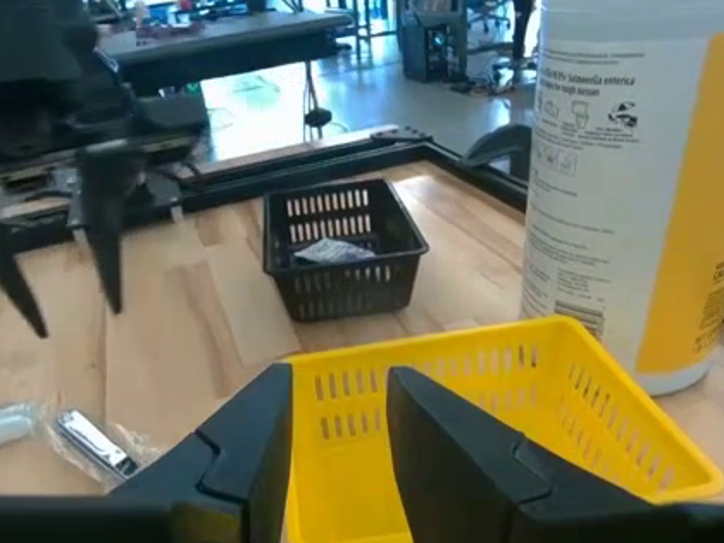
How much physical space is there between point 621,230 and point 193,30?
99.6 centimetres

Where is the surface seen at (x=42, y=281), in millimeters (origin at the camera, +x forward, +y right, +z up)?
(502, -305, -10)

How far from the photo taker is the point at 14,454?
30.7cm

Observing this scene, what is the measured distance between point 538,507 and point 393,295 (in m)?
0.353

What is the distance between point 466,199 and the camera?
0.594 metres

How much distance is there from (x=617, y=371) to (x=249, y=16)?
117.2cm

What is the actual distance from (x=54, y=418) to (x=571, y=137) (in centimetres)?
33.8

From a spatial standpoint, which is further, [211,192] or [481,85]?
[481,85]

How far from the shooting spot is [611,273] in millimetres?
292

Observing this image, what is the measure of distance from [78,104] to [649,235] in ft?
0.893

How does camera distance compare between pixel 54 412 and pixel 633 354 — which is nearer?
pixel 633 354

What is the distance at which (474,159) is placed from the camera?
0.629 meters

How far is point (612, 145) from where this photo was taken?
265 mm

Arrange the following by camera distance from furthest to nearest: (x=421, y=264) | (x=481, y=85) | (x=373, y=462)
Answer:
(x=481, y=85) → (x=421, y=264) → (x=373, y=462)

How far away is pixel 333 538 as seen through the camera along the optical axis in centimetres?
25.2

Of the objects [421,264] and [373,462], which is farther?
[421,264]

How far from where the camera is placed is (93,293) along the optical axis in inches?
18.66

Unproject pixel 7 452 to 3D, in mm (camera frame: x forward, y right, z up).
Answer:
(309, -213, -109)

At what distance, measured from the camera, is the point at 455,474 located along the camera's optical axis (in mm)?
74

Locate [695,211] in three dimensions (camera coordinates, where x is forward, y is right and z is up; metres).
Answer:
(0.271, 0.149, 0.027)

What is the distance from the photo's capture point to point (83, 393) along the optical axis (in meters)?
0.354

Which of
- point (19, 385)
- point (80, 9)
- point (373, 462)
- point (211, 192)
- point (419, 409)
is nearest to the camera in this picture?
point (419, 409)
